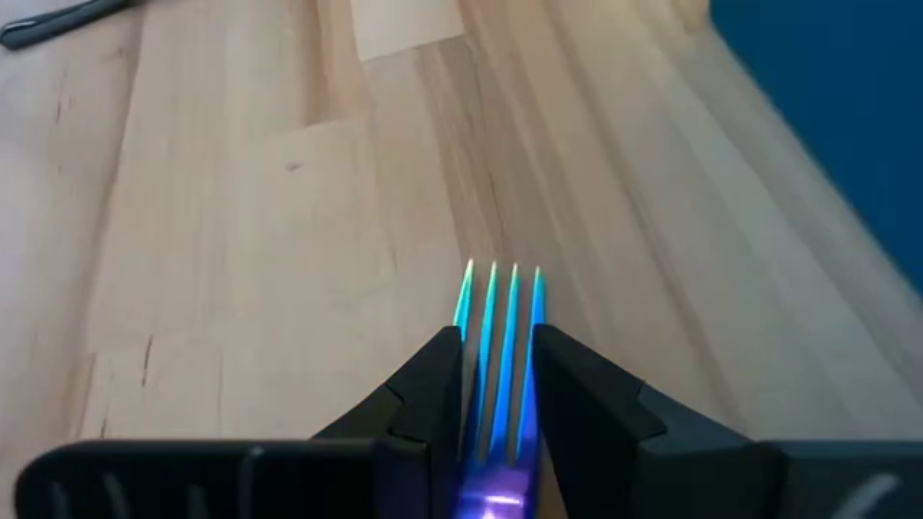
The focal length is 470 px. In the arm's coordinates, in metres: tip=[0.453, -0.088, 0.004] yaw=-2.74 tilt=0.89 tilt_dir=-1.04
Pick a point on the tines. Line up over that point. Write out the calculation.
Tines: pixel (501, 420)
Spot straight below the gripper: (505, 350)
Offset right in the image: about -0.002 m
Offset up in the image: about -0.017 m
Image right, in the arm's axes = (cos(yaw), sin(yaw)) = (cos(-2.74), sin(-2.74)) = (-0.920, -0.391)
Image up, in the arm's axes = (-sin(yaw), cos(yaw)) = (0.391, -0.920)
Move = offset right * image right + offset up * image up = -0.002 * (-0.920, -0.391) + (-0.017) * (0.391, -0.920) = (-0.005, 0.016) m
Target = tip + move = (0.453, -0.088) + (-0.005, 0.016) = (0.448, -0.072) m
Length of the move = sqrt((-0.005)^2 + 0.016^2) = 0.017 m
Lined up before the move (within 0.02 m)? 0.017 < 0.02, so yes
